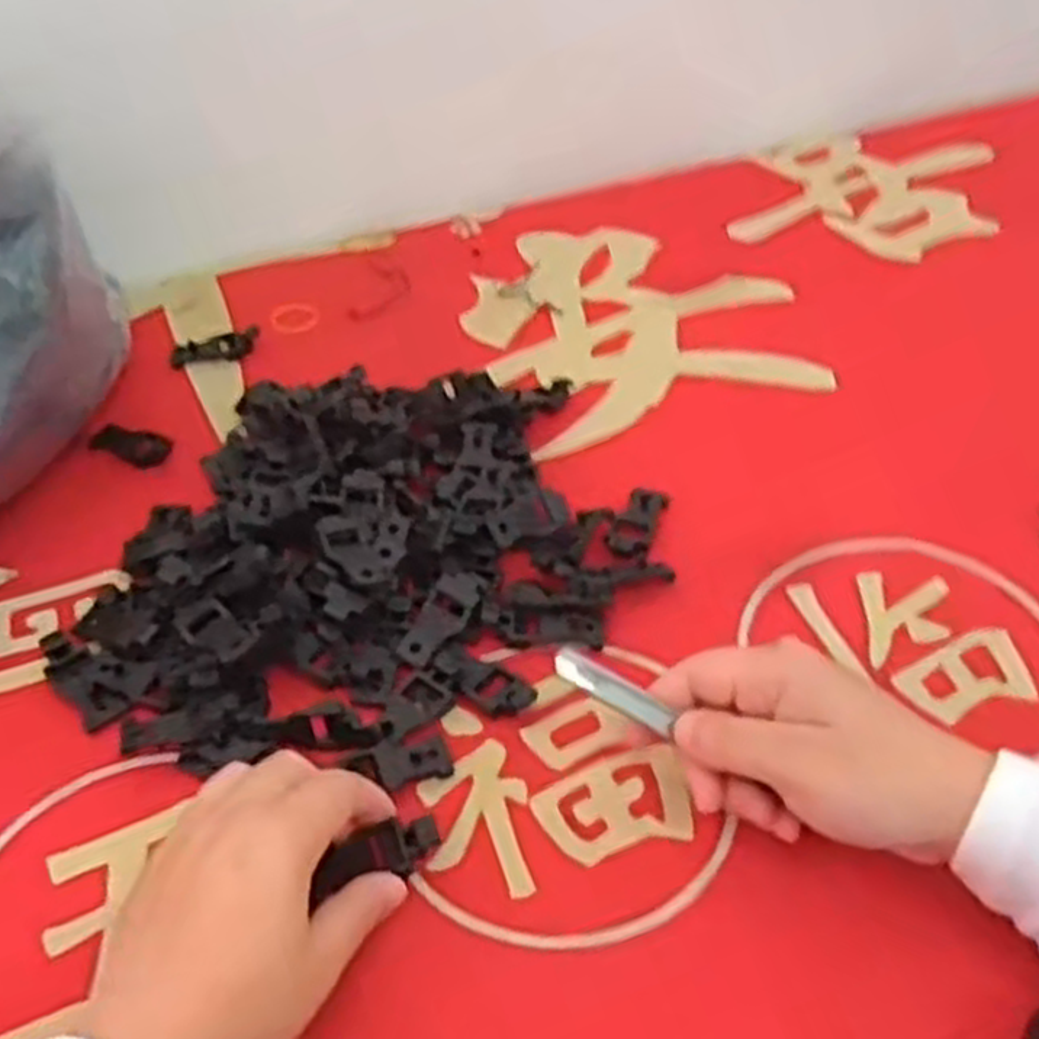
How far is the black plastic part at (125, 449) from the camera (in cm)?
61.7
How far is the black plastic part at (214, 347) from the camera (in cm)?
68.3
